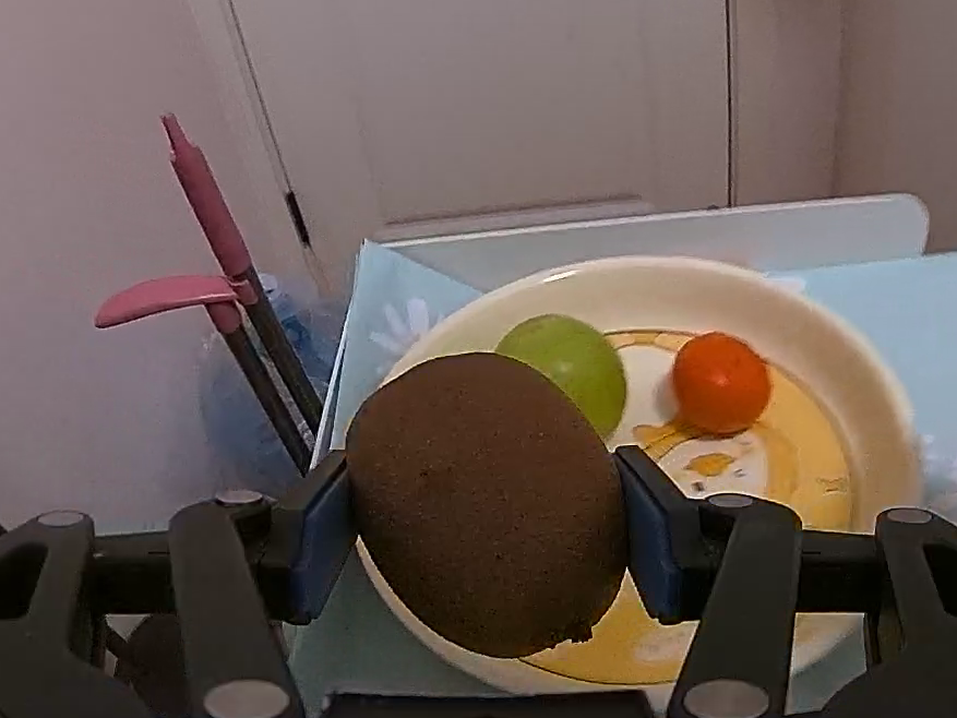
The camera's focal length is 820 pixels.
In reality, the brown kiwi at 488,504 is 4.3 centimetres wide.
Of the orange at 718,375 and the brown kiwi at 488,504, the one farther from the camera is the orange.
